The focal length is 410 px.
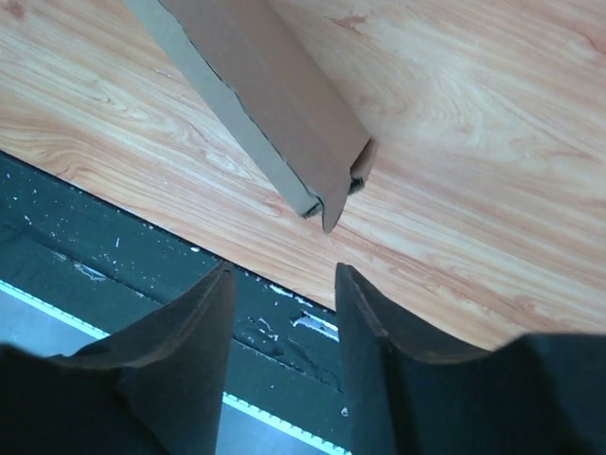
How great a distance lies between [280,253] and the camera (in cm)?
33.2

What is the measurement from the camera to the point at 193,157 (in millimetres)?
320

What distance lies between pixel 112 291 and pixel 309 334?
0.179 meters

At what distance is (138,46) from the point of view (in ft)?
0.991

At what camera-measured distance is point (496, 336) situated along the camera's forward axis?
1.074ft

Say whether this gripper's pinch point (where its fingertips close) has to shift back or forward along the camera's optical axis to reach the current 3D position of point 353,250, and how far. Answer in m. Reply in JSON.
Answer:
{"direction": "forward", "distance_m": 0.175}

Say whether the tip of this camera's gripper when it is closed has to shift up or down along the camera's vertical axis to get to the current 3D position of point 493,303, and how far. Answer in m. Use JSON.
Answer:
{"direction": "down", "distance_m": 0.042}

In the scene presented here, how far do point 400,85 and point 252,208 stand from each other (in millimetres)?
142

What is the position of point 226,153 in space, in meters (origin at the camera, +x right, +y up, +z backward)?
(-0.060, 0.058, -0.315)

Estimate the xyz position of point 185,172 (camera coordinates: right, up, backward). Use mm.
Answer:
(-96, 44, -324)

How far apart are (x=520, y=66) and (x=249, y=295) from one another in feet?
0.856

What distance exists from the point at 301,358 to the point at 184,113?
22.5cm

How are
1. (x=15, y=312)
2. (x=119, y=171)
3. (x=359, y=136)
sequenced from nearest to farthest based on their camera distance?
(x=359, y=136)
(x=119, y=171)
(x=15, y=312)

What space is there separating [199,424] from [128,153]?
0.949 feet

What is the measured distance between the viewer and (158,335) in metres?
0.081

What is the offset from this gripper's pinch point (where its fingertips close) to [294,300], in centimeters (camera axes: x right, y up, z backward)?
(0.6, -4.3, -19.2)

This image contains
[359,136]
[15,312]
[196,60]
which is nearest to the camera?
[196,60]

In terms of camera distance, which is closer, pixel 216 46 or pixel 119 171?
pixel 216 46

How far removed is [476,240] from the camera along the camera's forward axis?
1.015 feet

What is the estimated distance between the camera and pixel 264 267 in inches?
13.29

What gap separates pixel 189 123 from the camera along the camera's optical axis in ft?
1.027

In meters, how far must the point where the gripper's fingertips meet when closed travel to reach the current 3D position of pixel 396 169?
0.184

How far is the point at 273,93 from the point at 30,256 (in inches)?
12.14

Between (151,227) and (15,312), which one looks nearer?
(151,227)

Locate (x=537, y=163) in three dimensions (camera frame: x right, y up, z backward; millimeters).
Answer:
(164, 45, -290)

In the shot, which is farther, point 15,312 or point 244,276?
point 15,312

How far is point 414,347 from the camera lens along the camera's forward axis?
0.247ft
